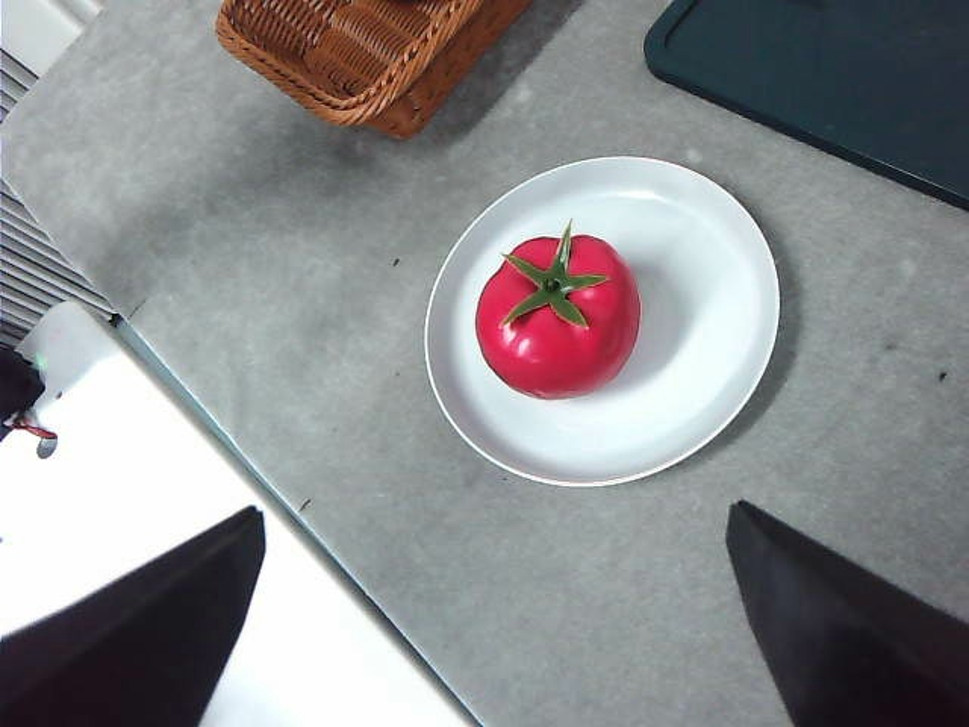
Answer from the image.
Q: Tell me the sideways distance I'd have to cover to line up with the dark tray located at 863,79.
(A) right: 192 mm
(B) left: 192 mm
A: A
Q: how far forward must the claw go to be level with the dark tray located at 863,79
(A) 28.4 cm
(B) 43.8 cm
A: A
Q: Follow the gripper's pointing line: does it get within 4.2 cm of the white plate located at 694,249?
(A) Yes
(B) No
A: B
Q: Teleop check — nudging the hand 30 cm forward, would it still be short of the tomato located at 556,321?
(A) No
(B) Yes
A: A
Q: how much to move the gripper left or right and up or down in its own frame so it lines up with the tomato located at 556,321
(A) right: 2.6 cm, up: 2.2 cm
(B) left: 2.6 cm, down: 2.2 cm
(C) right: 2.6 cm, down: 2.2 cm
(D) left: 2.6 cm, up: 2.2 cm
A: C
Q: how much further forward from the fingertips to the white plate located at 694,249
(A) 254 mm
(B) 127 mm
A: A
